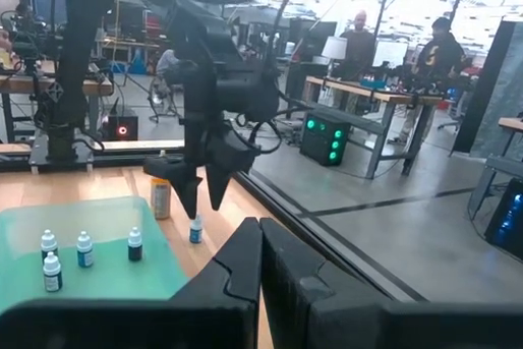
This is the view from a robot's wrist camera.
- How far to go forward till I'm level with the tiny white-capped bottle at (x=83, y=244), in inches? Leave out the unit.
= 11.2
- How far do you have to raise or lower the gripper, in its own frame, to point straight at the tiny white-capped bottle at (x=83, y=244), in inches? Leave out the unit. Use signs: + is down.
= 7.0
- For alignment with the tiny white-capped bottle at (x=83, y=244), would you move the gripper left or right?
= left
